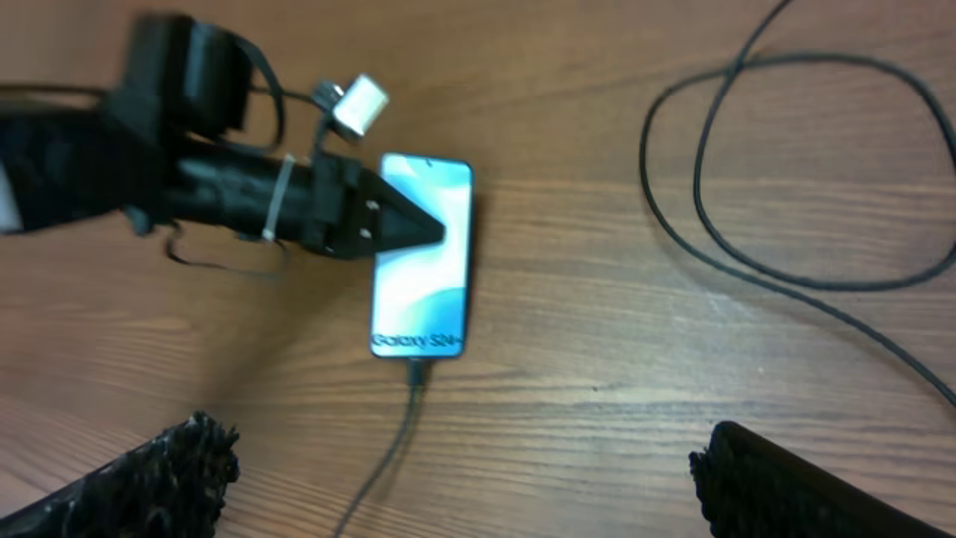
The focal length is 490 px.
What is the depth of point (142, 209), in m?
0.291
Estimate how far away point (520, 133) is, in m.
0.447
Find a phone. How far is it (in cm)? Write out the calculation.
Location: (420, 289)
Opposite edges: (416, 356), (428, 156)
Size in pixels = sqrt((428 - 416)**2 + (356 - 156)**2) = 200 px
True size ~ 16.4 cm
Depth = focal length * true size / size in pixels = 490 * 16.4 / 200 = 40.2 cm
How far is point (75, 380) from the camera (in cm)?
54.8
